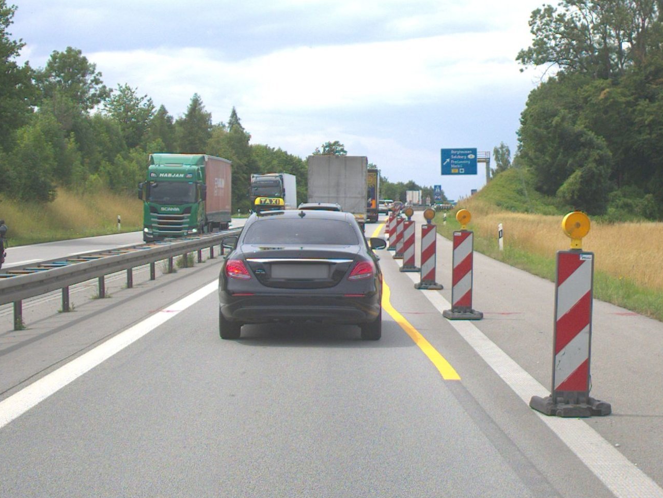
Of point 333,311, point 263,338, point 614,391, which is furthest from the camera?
point 263,338

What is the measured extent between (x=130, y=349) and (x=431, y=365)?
11.1ft

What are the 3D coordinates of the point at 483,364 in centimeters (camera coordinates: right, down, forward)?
(148, 111, 1725)

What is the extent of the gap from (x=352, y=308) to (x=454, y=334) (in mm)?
3279

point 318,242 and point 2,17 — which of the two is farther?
point 2,17

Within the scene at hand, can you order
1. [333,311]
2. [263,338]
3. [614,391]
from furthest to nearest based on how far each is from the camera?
[263,338]
[333,311]
[614,391]

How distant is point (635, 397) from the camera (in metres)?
14.3

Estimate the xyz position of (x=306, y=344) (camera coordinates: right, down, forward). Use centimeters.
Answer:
(-27, 104, 1944)

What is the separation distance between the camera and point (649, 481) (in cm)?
988

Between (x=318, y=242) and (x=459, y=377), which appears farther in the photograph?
(x=318, y=242)

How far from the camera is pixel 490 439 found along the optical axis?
38.1ft

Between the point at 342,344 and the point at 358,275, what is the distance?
4.63 feet

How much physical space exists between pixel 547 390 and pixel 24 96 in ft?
217

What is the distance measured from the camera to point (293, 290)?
18.2m

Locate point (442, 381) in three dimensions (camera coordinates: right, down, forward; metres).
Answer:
(0.97, 1.16, 15.57)

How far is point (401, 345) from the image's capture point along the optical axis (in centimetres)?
1950

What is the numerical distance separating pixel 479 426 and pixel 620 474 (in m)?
2.35

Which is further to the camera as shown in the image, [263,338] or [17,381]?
[263,338]

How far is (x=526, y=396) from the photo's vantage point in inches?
533

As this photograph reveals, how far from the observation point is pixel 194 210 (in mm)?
77883

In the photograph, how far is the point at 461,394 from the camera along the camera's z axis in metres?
14.5

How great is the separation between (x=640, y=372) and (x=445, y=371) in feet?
5.92

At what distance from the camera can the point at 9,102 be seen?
79656 millimetres
